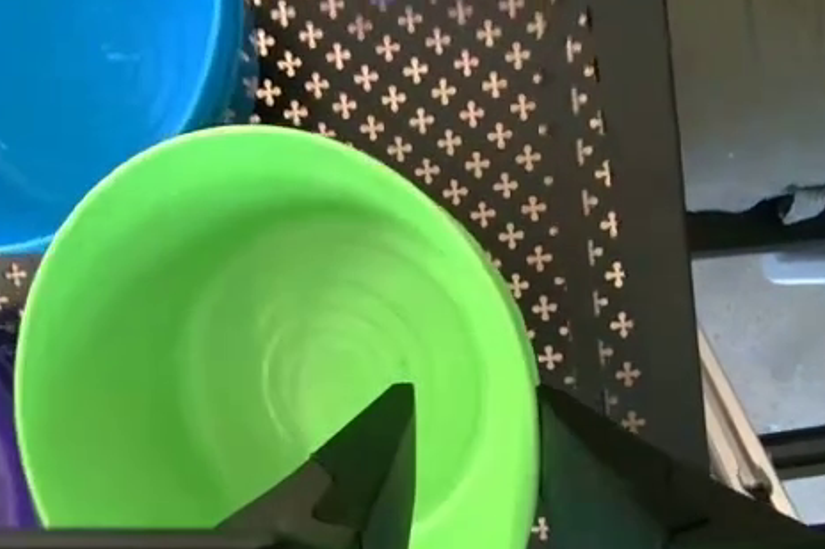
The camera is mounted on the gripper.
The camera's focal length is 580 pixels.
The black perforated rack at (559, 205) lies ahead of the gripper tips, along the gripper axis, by 0.093 m.
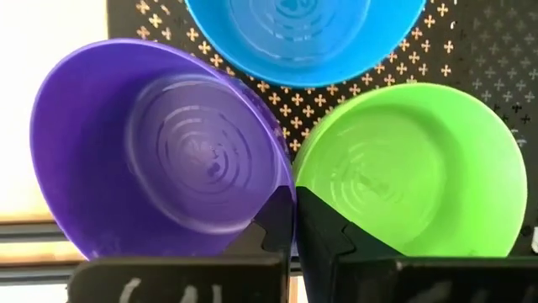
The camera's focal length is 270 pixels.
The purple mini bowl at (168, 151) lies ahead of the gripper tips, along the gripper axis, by 0.034 m.
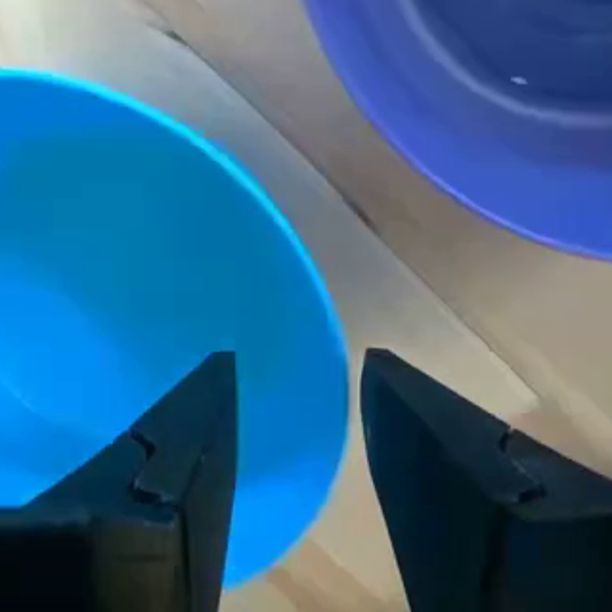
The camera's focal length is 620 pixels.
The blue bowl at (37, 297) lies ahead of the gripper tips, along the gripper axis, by 0.052 m.
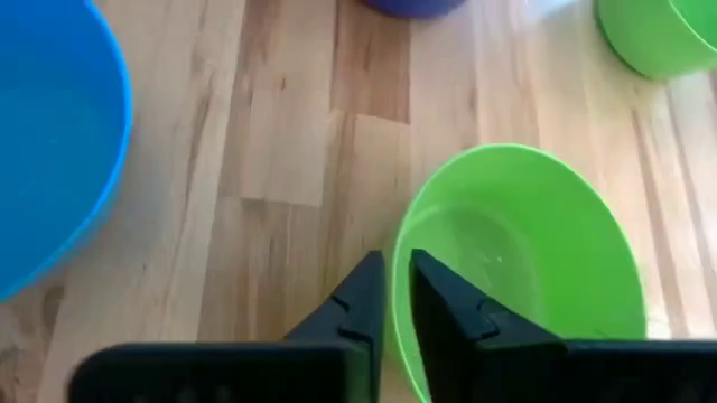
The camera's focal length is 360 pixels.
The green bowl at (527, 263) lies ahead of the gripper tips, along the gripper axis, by 0.064 m.
